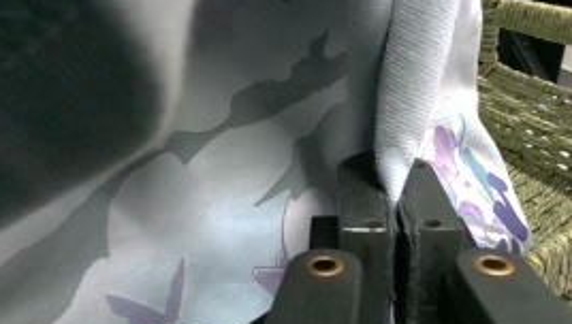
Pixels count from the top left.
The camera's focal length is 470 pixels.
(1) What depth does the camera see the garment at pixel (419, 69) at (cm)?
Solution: approximately 8.3 cm
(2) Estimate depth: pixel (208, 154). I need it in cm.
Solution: approximately 16.4 cm
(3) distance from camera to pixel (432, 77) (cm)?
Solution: approximately 8.5 cm
